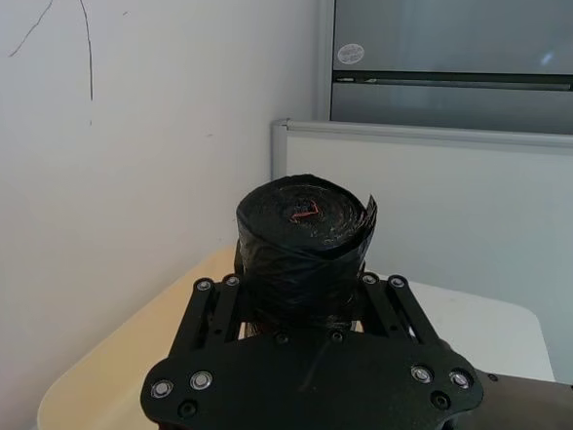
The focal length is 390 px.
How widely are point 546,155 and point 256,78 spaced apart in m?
0.548

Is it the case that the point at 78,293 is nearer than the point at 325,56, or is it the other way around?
the point at 78,293

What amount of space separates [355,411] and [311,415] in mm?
10

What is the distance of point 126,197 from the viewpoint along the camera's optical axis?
475mm

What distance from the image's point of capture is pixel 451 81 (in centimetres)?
96.6

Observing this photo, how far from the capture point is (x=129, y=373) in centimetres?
41.5

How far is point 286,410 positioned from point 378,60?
1.050m

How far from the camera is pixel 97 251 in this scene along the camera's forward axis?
1.466ft

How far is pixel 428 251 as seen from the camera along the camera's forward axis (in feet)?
2.640

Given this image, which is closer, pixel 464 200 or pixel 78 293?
pixel 78 293

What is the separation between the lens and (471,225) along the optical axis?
755 millimetres

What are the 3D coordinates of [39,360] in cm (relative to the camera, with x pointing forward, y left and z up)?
(39.5, 25.4, -14.9)

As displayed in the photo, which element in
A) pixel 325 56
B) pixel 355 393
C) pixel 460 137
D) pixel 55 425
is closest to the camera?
pixel 355 393

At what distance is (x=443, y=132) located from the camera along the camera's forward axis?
2.343ft

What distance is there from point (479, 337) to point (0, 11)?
621 mm

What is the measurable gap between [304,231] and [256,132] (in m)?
0.669

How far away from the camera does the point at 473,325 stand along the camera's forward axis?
0.528 metres

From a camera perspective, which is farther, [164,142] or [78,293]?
[164,142]

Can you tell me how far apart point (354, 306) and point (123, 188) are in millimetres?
398

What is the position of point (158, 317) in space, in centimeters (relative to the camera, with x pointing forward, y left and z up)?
(45.7, 15.2, -12.1)

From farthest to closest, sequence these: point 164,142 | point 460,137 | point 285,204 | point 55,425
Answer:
point 460,137 > point 164,142 > point 55,425 > point 285,204

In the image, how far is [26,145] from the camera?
355 millimetres

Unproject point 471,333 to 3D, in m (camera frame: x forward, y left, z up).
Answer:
(0.511, -0.250, -0.161)
